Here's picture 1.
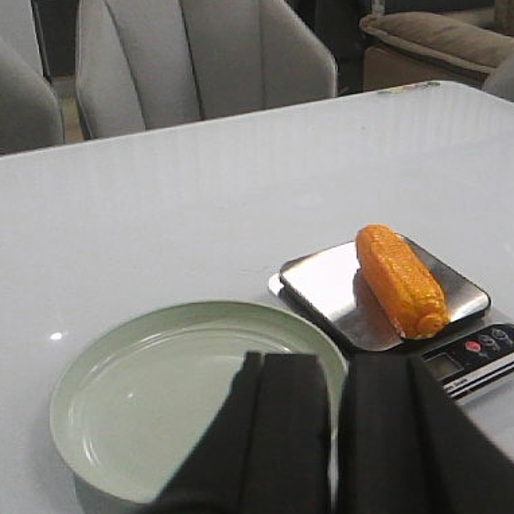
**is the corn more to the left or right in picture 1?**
right

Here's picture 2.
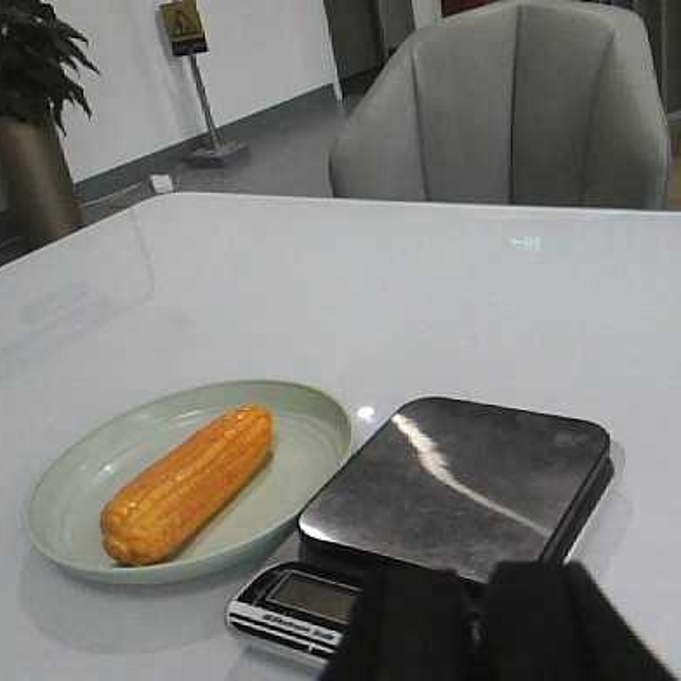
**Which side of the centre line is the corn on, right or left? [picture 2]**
left

